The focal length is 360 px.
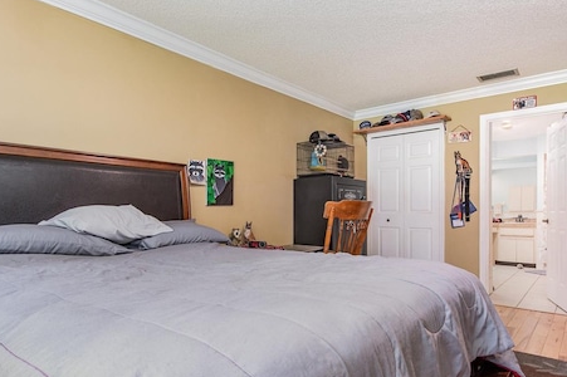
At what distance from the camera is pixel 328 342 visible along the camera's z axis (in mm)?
738

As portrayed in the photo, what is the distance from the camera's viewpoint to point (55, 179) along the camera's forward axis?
2.18 meters

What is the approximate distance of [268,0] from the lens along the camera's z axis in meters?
2.39

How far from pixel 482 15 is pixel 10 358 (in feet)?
10.0

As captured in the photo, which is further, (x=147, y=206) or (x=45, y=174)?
(x=147, y=206)

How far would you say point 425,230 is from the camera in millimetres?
4438

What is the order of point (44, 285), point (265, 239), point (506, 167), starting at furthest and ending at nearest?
point (506, 167)
point (265, 239)
point (44, 285)

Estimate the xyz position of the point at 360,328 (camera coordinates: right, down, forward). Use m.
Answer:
(0.18, 0.32, 0.83)

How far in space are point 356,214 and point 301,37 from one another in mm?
1515

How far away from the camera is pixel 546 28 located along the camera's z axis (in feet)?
8.84

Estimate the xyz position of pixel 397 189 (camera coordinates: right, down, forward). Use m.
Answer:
(1.49, 0.01, 4.71)

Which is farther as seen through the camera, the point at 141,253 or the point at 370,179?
the point at 370,179

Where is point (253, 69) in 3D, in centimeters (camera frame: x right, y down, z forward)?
(-30, -118, 357)

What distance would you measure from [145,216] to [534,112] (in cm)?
391

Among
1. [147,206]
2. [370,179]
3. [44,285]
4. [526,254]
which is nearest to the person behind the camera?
[44,285]

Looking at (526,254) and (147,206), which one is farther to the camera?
(526,254)

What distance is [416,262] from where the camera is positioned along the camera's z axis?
1.66 m

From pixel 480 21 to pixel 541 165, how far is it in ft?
18.9

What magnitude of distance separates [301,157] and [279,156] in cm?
38

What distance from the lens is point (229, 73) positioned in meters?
3.41

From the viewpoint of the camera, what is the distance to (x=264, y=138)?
3779 millimetres

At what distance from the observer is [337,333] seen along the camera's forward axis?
0.77m

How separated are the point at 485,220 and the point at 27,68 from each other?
14.2 ft
